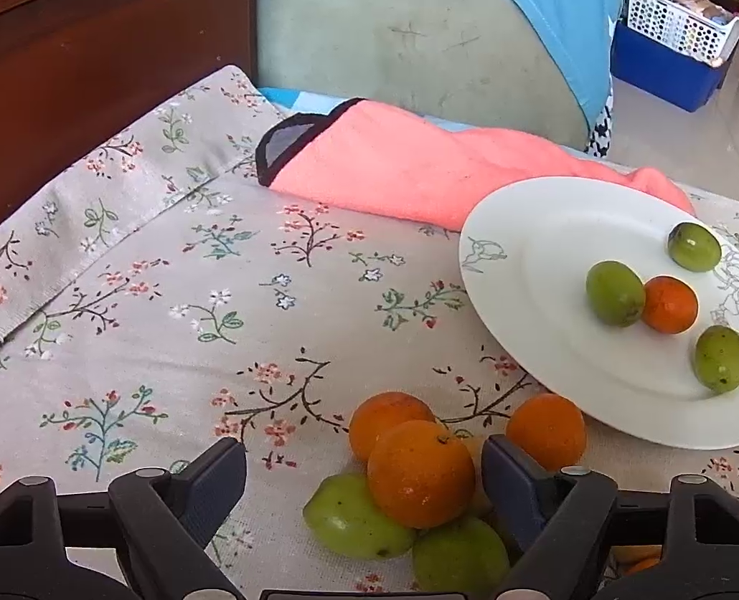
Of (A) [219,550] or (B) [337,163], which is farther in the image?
(B) [337,163]

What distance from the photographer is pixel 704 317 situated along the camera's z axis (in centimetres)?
25.8

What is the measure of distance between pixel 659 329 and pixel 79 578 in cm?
25.8

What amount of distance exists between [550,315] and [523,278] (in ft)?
0.085

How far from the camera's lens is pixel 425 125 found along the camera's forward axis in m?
0.342

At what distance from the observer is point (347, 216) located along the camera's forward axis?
1.027 ft

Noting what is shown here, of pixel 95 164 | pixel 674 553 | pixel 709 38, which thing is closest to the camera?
pixel 674 553

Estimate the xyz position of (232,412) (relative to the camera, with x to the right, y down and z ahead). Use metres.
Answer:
(-0.055, 0.045, 0.206)

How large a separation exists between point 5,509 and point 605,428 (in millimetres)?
211

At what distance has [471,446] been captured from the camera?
0.178 m

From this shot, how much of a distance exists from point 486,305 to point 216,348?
4.79 inches

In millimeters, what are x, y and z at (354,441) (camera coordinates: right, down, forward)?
(-5, 49, 183)

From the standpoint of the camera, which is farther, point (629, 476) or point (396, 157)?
point (396, 157)

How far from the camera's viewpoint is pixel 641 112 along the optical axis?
1.400 m

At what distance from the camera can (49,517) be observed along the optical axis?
0.245 ft

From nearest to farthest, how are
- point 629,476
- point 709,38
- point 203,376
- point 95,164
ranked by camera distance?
1. point 629,476
2. point 203,376
3. point 95,164
4. point 709,38

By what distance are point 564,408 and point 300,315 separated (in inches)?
4.95

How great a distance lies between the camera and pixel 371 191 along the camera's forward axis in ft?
1.003

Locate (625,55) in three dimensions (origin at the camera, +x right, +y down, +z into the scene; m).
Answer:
(0.853, -0.826, 1.517)

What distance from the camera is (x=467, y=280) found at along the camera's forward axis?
0.248m

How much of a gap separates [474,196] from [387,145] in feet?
0.211

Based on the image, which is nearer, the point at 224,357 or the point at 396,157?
the point at 224,357

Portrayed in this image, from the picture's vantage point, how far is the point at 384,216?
1.018ft
